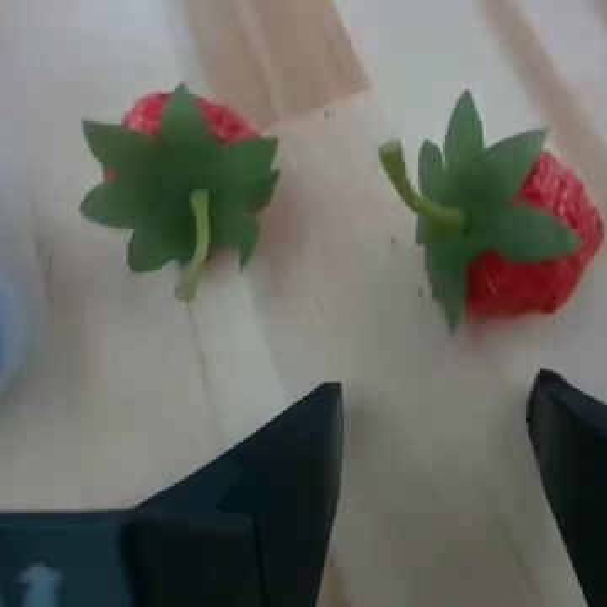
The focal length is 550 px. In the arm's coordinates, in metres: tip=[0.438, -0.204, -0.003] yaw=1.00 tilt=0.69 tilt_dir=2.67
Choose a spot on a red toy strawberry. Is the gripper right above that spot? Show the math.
Red toy strawberry: pixel (188, 186)
Going straight down, the gripper lands at: (433, 405)
Error right in the image ≈ -0.044 m
Error up in the image ≈ 0.037 m
Image right, in the arm's axes = (cos(yaw), sin(yaw)) = (cos(1.00), sin(1.00)) = (0.540, 0.841)
Image up, in the arm's axes = (-sin(yaw), cos(yaw)) = (-0.841, 0.540)
Move = error right × image right + error up × image up = -0.044 × (0.540, 0.841) + 0.037 × (-0.841, 0.540) = (-0.055, -0.017) m
Goal = tip + move = (0.438, -0.204) + (-0.055, -0.017) = (0.383, -0.221) m
Distance to move = √((-0.055)² + (-0.017)²) = 0.058 m
Lined up (within 0.02 m)? 0.058 ≥ 0.02, so no
